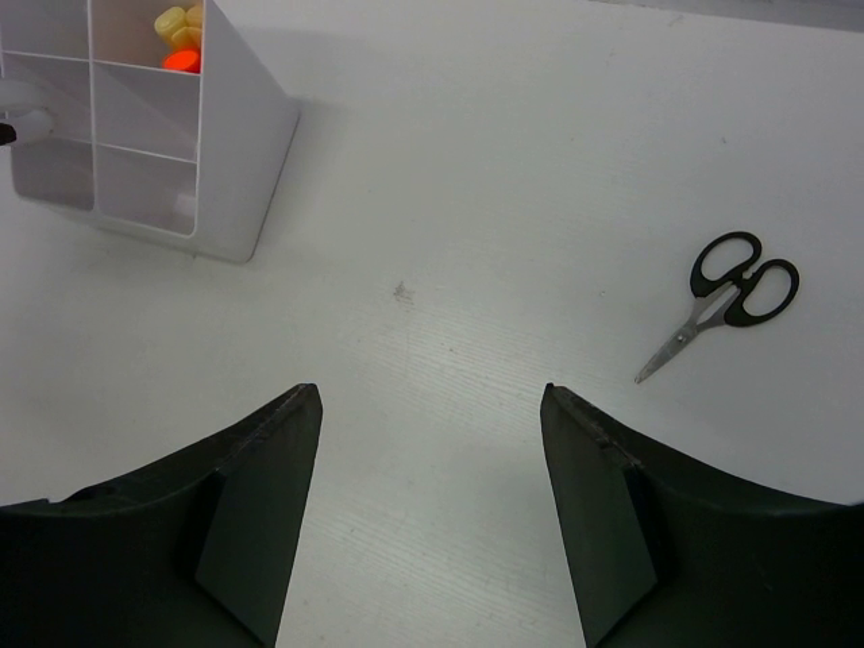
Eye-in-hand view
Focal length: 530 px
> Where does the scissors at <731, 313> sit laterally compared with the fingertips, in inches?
7.4 inches to the right.
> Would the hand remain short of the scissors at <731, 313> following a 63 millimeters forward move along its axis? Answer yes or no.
Yes.
